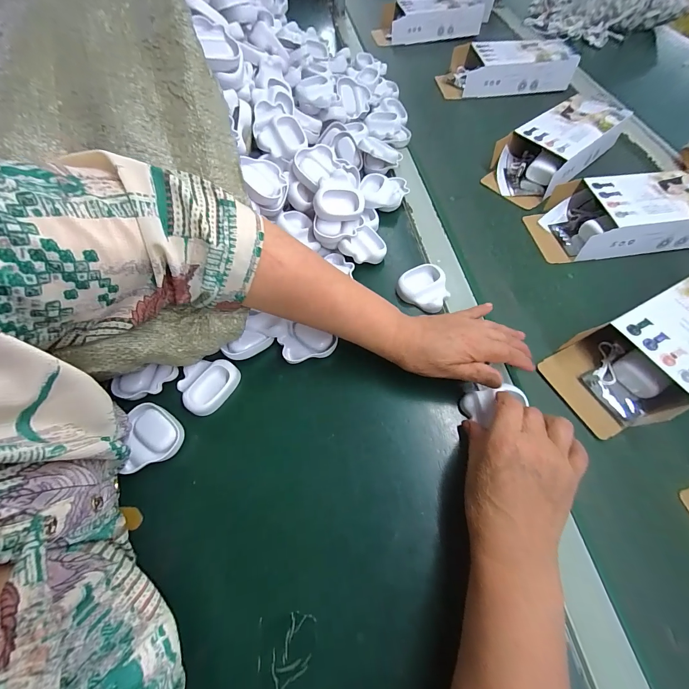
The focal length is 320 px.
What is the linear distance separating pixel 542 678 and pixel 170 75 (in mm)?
576

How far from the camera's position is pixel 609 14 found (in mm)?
725

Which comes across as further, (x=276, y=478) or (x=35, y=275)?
(x=276, y=478)

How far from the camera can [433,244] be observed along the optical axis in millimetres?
445

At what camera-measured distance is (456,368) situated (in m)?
0.301

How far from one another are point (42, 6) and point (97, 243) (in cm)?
34.4

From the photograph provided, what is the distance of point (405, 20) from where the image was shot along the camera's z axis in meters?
0.722

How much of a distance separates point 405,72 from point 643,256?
2.003ft

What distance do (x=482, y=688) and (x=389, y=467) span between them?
15.1 centimetres

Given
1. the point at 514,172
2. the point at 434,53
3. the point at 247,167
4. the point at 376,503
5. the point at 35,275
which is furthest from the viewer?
the point at 434,53

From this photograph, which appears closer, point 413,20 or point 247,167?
point 247,167

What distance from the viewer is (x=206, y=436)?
1.062 ft

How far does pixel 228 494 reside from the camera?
0.300m

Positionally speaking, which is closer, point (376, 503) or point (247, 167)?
point (376, 503)

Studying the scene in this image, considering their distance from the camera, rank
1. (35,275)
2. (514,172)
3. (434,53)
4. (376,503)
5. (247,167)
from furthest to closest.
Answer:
(434,53) → (514,172) → (247,167) → (376,503) → (35,275)

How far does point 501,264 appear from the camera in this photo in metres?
0.427

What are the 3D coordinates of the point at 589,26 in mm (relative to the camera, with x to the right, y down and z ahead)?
(566, -734, 735)

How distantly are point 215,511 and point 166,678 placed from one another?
0.360ft

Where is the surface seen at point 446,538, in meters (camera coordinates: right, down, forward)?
(0.090, 0.171, 0.281)

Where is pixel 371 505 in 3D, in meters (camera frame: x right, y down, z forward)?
(0.025, 0.148, 0.293)

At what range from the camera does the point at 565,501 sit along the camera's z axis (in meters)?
0.235

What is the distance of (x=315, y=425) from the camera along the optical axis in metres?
0.333

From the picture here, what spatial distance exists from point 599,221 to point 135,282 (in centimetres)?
54.1
